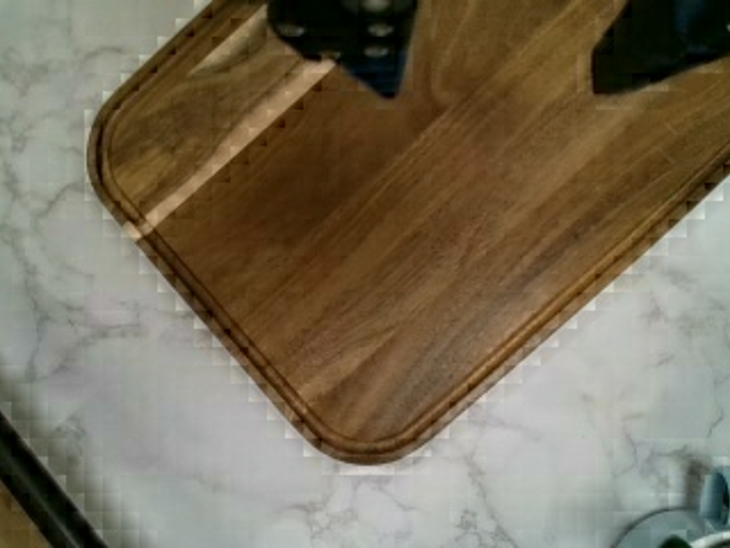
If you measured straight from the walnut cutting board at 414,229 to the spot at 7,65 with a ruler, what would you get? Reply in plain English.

The estimated distance from the spot at 7,65 to the walnut cutting board at 414,229 is 31.0 centimeters.

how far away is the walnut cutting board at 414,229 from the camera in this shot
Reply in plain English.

The camera sees the walnut cutting board at 414,229 at a depth of 45.2 centimeters.

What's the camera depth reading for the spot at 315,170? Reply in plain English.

The estimated depth of the spot at 315,170 from the camera is 46.0 centimeters.

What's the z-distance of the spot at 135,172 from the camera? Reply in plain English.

The spot at 135,172 lies at roughly 47.4 centimeters from the camera.

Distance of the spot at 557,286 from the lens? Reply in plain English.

In camera coordinates, the spot at 557,286 has a depth of 44.4 centimeters.

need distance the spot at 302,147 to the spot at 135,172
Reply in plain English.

Taking depth into account, the spot at 302,147 and the spot at 135,172 are 11.5 centimeters apart.

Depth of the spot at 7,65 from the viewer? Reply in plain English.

The scene depth at the spot at 7,65 is 49.4 centimeters.

